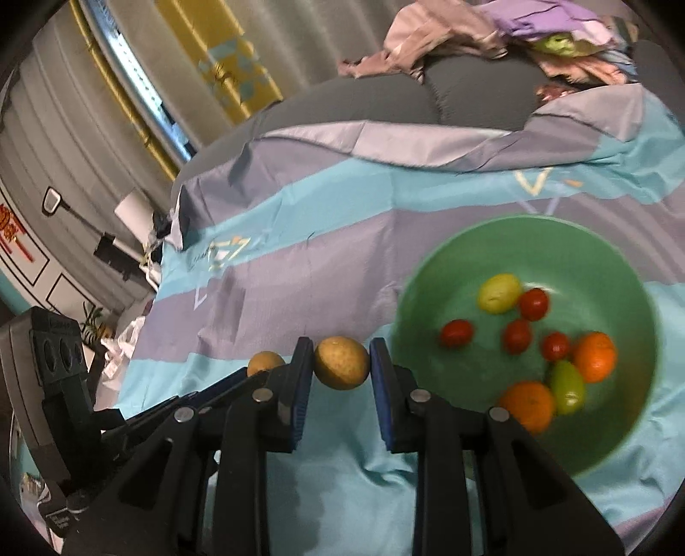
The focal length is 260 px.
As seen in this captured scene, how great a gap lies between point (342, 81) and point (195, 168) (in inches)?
17.62

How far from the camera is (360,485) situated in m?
0.147

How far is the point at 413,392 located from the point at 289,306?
0.277 meters

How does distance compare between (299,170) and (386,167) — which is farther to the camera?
(299,170)

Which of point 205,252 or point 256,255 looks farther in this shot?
point 205,252

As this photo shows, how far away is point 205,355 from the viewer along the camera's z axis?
1.074ft

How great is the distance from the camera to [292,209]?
51.8cm

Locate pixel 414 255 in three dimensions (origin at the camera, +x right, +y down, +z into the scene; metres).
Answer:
(0.074, -0.025, 0.269)

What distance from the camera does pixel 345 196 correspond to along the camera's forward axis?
1.510 feet

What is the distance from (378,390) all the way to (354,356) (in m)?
0.022

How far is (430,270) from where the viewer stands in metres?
0.198

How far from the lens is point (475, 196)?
315 millimetres

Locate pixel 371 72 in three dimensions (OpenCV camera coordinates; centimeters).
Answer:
(5.9, -43.8, 42.7)

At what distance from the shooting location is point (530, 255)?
193 millimetres

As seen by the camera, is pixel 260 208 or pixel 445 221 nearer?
pixel 445 221

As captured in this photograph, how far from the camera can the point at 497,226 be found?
0.626ft

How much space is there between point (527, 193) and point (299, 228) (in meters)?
0.373
